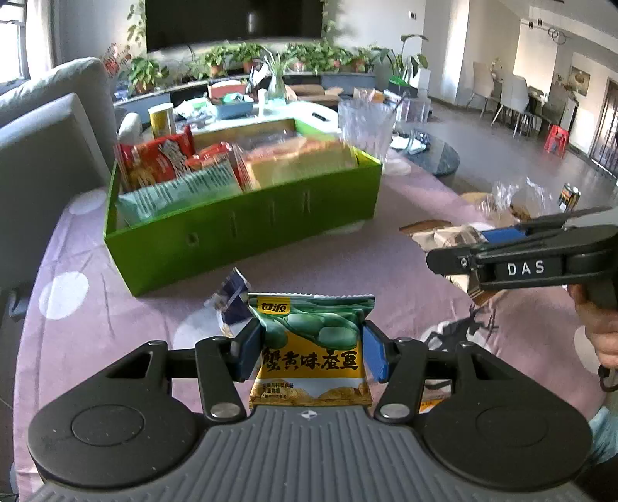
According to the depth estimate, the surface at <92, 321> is 8 in from the camera.
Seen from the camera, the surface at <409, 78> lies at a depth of 100 in.
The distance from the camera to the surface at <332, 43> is 89 in.
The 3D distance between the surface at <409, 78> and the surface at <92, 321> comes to 131 in.
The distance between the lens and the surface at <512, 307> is 9 in.
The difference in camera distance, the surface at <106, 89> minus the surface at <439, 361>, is 13 in.
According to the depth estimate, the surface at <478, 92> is 126 in from the camera.
